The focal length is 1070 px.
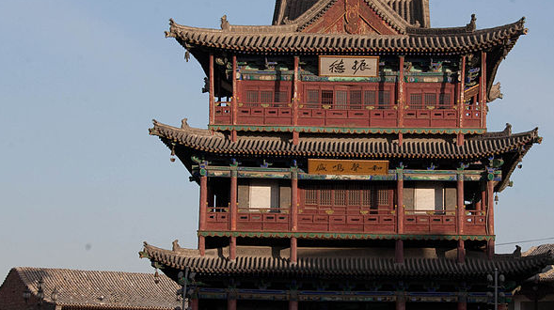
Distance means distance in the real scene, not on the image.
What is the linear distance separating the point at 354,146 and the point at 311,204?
9.62ft

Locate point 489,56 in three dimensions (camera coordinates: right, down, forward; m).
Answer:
(8.83, -4.09, 44.17)

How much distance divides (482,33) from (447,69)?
221 centimetres

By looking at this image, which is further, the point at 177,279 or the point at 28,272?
the point at 28,272

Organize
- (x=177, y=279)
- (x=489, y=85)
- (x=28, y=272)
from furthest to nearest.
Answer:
(x=28, y=272), (x=489, y=85), (x=177, y=279)

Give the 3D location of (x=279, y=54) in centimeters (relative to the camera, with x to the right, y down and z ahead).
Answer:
(13, -408, 4348)

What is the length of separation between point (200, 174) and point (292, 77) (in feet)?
18.0

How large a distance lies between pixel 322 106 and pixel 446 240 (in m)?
7.40

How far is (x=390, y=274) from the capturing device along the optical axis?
41.0 m

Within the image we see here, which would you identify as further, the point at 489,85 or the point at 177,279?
the point at 489,85

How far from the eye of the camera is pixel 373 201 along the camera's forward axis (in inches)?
1694

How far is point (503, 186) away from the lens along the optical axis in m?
46.5

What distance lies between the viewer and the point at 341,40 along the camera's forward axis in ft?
142

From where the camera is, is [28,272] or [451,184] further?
[28,272]

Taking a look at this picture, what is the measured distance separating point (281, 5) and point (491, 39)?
11.2m

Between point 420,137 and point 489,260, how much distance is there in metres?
5.80

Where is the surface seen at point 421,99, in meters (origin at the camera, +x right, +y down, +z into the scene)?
(5.96, -2.31, 43.87)

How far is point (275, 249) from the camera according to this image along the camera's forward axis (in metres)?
42.8

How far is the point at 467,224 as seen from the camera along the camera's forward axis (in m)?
41.9

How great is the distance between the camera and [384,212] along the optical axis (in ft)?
138

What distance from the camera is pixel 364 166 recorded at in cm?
4257

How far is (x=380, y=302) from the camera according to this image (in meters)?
42.3

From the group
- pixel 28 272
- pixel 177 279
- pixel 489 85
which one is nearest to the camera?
pixel 177 279
